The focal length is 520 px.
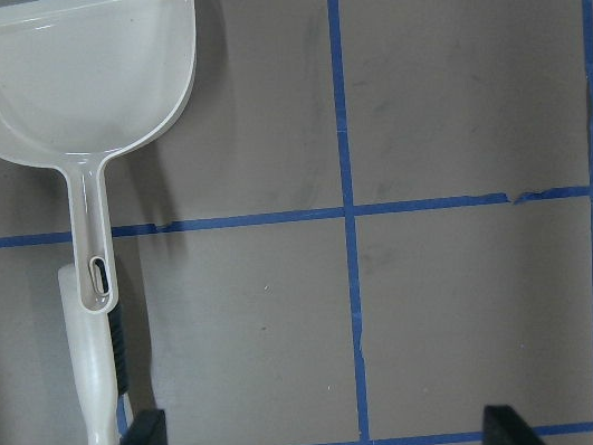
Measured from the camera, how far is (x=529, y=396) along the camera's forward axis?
20.43 inches

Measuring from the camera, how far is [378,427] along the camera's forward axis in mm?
519

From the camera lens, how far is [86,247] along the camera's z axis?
0.424 m

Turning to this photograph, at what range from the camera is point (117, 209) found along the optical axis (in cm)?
49.9

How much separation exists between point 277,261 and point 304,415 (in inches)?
6.26

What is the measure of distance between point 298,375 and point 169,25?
35.7 centimetres

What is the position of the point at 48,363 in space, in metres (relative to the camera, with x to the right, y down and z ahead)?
(-0.249, 0.142, 0.510)

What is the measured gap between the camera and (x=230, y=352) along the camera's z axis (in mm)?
512

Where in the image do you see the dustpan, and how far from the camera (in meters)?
(80, 75), 0.487 meters

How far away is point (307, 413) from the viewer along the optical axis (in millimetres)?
517

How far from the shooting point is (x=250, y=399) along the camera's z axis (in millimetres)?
516

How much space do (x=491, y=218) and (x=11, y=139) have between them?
1.494ft

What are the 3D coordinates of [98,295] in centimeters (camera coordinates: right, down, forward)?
(-16.2, 6.0, 42.0)

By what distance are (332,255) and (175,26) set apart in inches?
10.23

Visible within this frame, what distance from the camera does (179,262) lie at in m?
0.504
